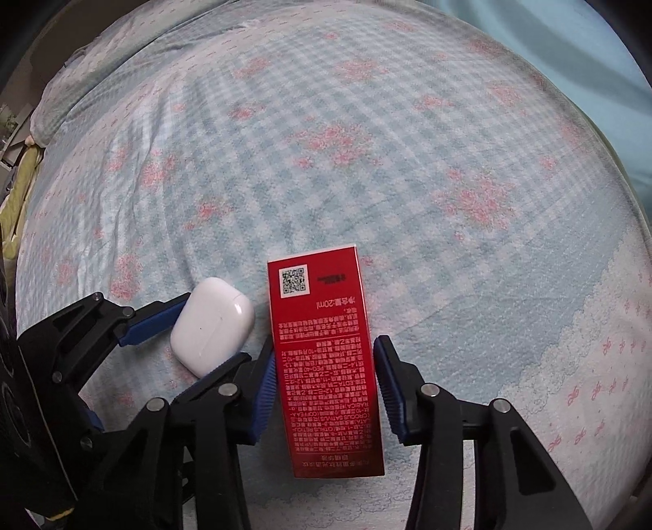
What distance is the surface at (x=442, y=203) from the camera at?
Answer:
140 millimetres.
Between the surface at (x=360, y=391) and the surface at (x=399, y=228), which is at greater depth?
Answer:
The surface at (x=399, y=228).
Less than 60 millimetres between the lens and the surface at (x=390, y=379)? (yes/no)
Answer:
No.
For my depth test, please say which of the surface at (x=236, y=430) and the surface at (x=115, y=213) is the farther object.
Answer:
The surface at (x=115, y=213).
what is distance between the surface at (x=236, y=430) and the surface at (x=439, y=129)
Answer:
214 millimetres.
